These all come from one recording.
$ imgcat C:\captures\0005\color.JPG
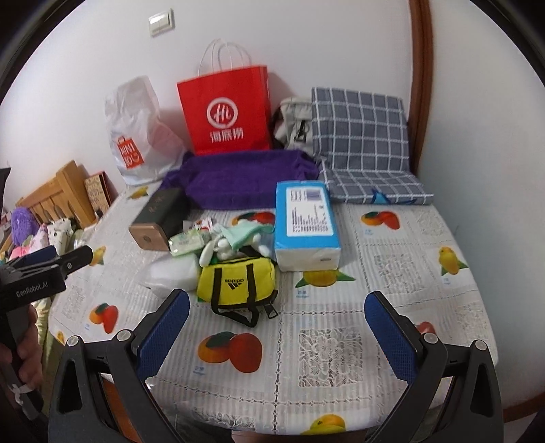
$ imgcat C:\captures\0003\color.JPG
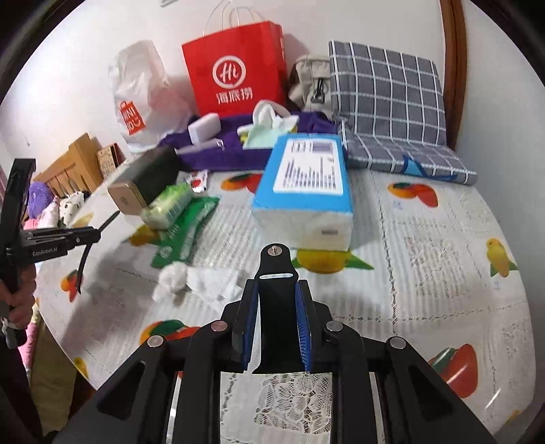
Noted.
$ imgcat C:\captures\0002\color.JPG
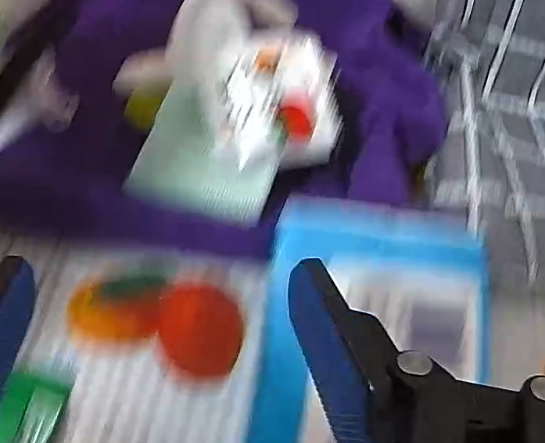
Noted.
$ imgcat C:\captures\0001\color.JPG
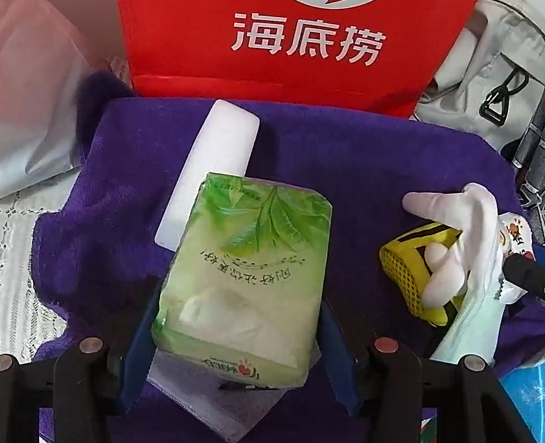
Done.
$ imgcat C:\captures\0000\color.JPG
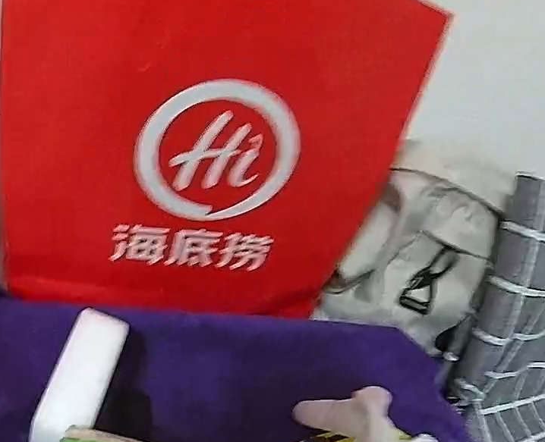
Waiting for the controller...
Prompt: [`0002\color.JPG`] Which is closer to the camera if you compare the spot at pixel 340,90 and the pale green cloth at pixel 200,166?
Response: Looks like the pale green cloth at pixel 200,166.

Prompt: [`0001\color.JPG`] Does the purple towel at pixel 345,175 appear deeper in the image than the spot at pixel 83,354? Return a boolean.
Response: True

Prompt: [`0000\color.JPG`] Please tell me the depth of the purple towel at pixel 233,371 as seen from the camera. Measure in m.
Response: It's roughly 0.316 metres from the lens.

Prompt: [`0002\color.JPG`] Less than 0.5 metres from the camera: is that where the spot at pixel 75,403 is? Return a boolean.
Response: True

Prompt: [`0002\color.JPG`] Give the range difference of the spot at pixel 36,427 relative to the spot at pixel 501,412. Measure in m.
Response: The gap is 0.105 metres.

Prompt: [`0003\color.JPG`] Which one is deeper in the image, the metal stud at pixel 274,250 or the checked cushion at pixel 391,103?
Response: The more distant is the checked cushion.

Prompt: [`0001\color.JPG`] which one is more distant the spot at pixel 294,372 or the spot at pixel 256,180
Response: Farther: the spot at pixel 256,180

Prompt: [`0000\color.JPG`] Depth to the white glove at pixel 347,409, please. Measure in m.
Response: Its depth is about 0.269 metres.

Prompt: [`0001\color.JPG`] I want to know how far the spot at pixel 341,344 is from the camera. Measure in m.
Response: Maybe 0.085 metres.

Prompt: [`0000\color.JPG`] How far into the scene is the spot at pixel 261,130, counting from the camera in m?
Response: It's roughly 0.243 metres from the lens.

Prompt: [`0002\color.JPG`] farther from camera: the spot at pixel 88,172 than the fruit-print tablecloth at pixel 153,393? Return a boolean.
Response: True

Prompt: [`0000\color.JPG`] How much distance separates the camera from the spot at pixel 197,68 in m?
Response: The camera is 0.211 metres from the spot at pixel 197,68.

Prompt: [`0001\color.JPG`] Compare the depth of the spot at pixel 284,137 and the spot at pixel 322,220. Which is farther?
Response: It would be the spot at pixel 284,137.

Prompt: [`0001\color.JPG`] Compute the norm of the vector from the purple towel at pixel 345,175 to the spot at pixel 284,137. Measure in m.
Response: Close to 0.054 metres.

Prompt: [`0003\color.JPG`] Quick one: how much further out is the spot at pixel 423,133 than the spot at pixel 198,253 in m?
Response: My estimate is 0.107 metres.

